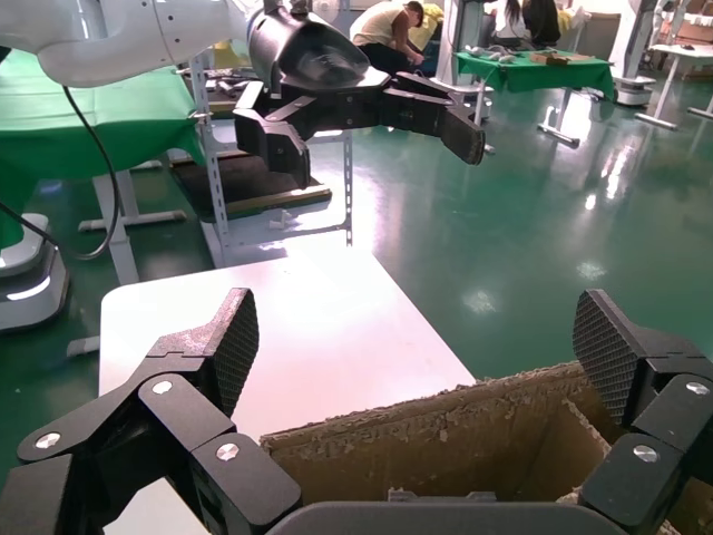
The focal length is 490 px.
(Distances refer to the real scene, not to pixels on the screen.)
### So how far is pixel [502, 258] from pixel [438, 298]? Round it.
Around 52 cm, point to point.

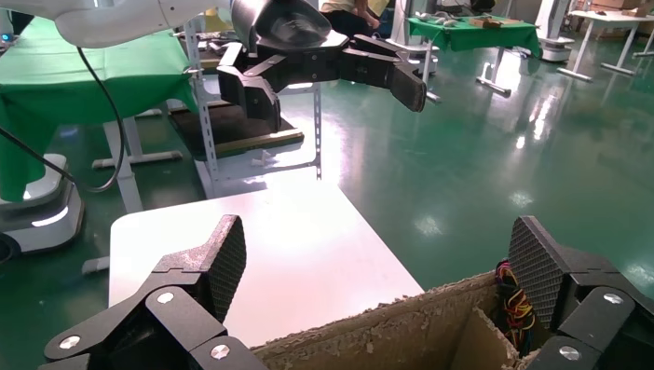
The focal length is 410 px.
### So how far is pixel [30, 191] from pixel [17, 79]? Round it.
Around 63 cm, point to point.

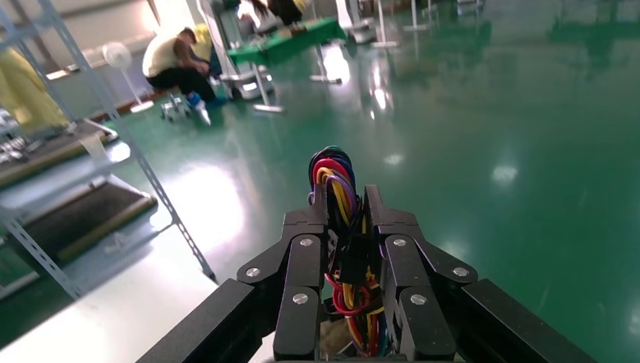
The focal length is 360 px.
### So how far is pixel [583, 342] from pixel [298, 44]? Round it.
Around 345 cm, point to point.

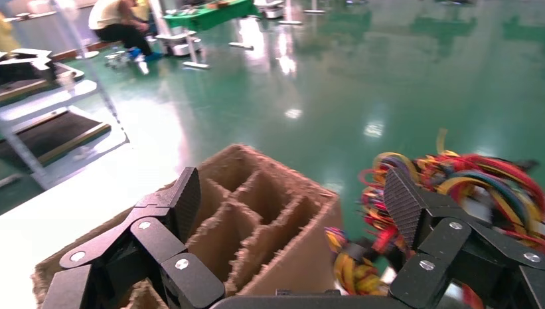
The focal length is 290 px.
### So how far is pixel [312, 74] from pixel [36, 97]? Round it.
Around 254 cm, point to point.

